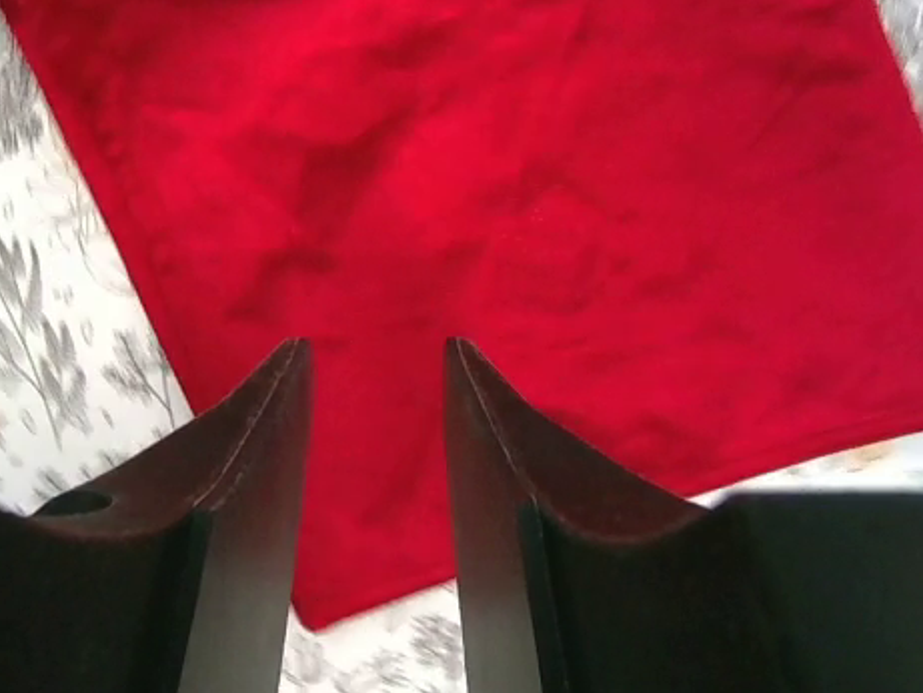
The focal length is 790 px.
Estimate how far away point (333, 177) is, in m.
0.25
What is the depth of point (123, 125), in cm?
25.1
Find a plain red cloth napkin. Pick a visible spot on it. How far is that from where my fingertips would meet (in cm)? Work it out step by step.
Where the fingertips would meet: at (375, 358), depth: about 14.9 cm
Plain red cloth napkin: at (495, 57), depth: about 24.1 cm
Ahead = object depth - fingertip depth = 24.1 - 14.9 = 9.2 cm
Right of the fingertips: about 3.6 cm
Down from the fingertips: about -8.0 cm
Distance = sqrt(ahead^2 + right^2 + down^2) = sqrt(9.2^2 + 3.6^2 + (-8.0)^2) = 12.7 cm
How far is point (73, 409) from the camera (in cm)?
25.9
